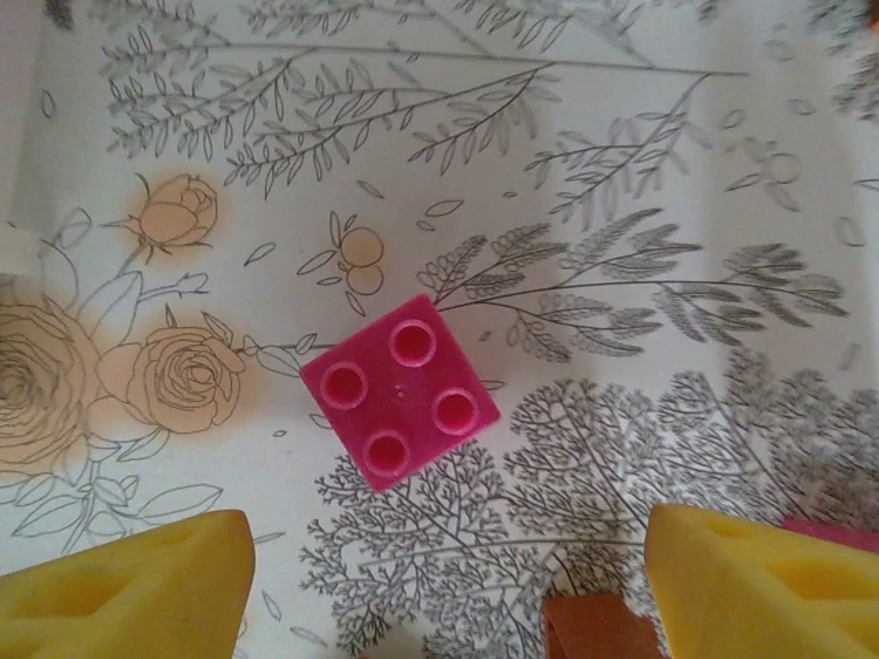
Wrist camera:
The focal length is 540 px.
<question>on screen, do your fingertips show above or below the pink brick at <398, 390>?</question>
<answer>Below</answer>
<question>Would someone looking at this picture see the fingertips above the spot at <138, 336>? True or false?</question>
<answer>False</answer>
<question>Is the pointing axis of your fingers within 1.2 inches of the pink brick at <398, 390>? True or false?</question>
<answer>True</answer>
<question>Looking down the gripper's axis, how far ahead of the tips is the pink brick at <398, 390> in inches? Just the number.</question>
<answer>1.1</answer>
